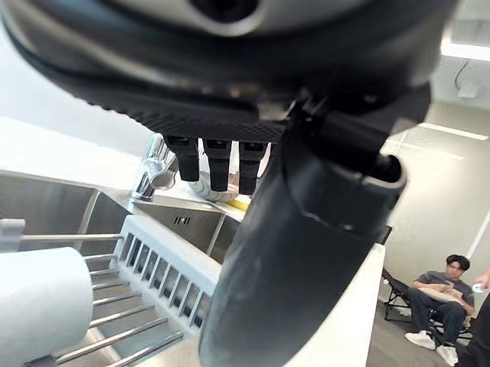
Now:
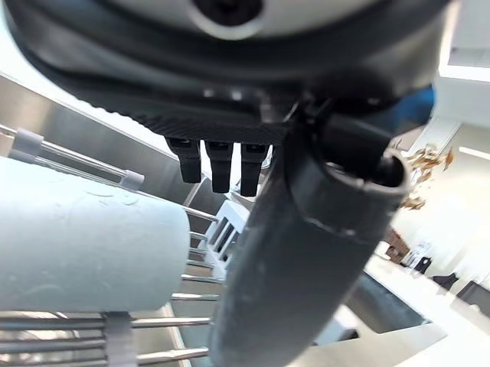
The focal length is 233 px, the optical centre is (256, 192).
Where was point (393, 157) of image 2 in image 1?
on the gripper
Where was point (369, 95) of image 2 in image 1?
on the gripper
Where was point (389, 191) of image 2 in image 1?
on the gripper
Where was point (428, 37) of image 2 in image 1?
on the gripper
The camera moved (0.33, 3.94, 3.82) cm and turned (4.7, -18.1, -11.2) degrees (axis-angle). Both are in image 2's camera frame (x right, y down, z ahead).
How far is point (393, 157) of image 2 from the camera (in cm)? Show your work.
Same point in image 1: it moves with the camera, so can't triangulate
Depth by eye ≈ 6.0 cm
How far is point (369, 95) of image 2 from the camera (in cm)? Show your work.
Same point in image 1: it moves with the camera, so can't triangulate
Depth by eye ≈ 5.0 cm
